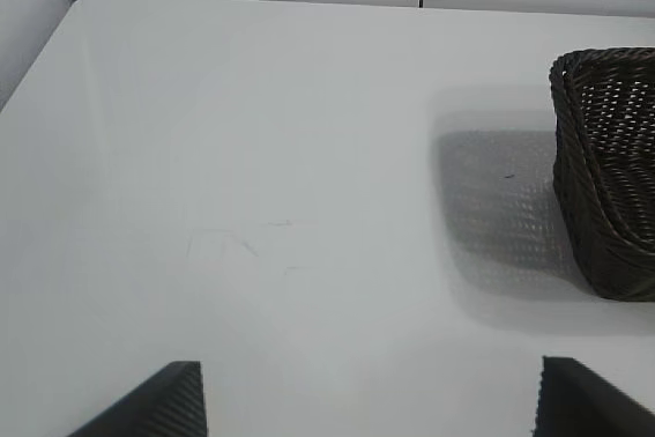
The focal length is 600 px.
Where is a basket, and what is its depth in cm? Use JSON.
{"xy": [648, 160], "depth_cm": 50.2}
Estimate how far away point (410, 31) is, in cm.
63.4
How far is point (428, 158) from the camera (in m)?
0.514
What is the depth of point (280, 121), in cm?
53.1
